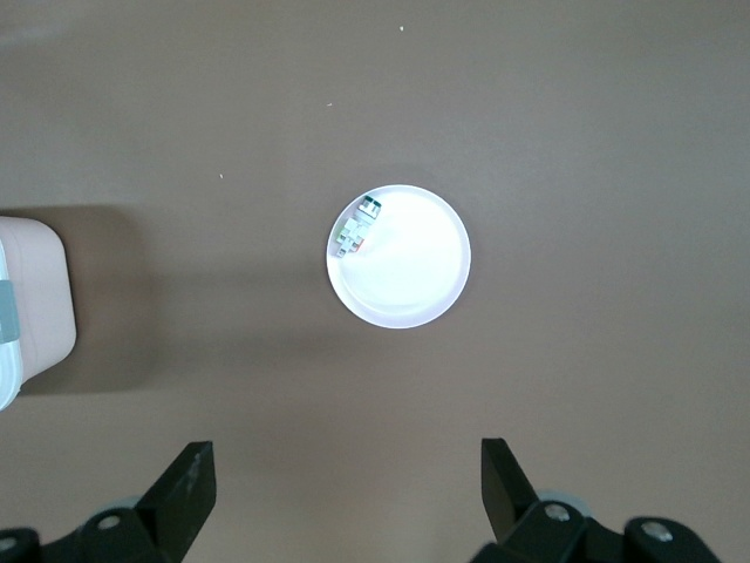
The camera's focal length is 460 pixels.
| sideways and up-down gripper shift to the small white plate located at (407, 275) | Right: 5.4 centimetres and up: 2.0 centimetres |
| forward distance from the gripper tips along the gripper's axis to the small white plate | 43.9 centimetres |
